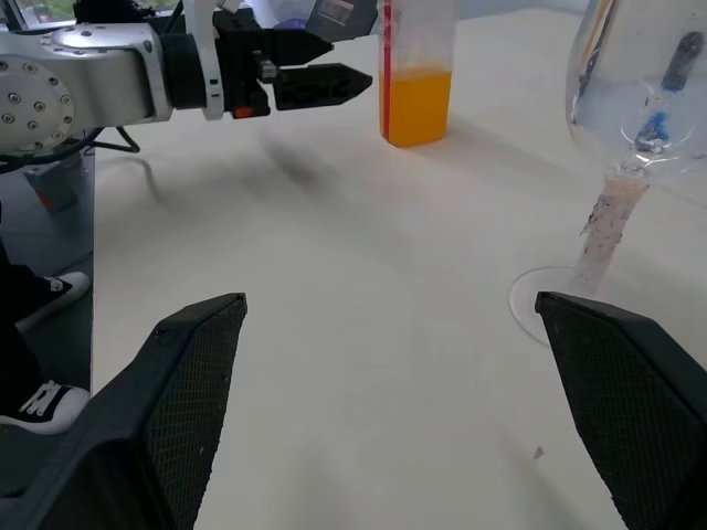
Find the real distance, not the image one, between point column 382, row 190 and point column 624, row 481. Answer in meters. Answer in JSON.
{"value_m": 0.282}
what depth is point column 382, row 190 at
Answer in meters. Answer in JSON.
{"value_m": 0.337}
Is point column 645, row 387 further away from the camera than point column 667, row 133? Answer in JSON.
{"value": false}
